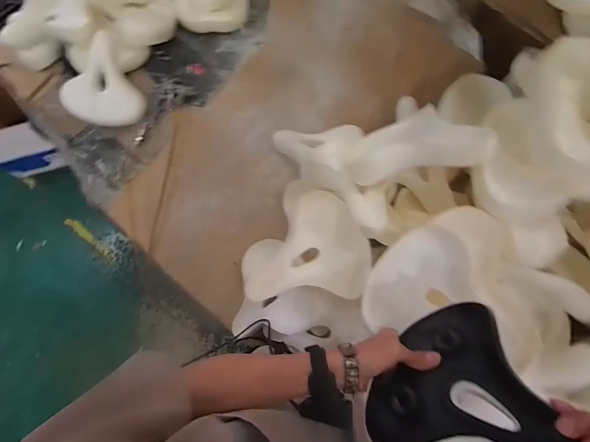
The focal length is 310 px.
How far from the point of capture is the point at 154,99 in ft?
3.158

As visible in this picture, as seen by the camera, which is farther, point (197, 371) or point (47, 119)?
point (47, 119)

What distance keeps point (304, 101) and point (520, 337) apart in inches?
30.07

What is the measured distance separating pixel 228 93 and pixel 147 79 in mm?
278

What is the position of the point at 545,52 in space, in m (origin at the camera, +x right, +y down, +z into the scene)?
(0.402, -0.270, 0.490)

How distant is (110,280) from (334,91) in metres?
1.517

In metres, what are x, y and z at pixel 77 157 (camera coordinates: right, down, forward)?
(-0.667, -0.196, 0.941)

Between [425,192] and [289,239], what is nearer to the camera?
[289,239]

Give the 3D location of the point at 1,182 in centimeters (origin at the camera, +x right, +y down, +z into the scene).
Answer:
(-164.4, -21.7, 172.3)

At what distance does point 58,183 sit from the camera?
1813 mm

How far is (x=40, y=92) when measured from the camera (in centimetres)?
99.4

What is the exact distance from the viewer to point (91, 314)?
163.2cm

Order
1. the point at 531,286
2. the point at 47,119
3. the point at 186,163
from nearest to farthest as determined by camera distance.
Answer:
the point at 531,286
the point at 186,163
the point at 47,119

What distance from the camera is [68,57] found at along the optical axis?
942 millimetres

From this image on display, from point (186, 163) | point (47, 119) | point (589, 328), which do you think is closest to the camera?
point (589, 328)

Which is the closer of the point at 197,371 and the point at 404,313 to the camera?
the point at 197,371

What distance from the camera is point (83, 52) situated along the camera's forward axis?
908 millimetres

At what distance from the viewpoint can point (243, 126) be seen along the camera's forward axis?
2.902 ft

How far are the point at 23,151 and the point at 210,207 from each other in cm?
159.0

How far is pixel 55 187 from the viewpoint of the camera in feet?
5.966

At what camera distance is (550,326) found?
0.733 m

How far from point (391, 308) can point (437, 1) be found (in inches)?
26.74

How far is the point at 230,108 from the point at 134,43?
1.213 ft
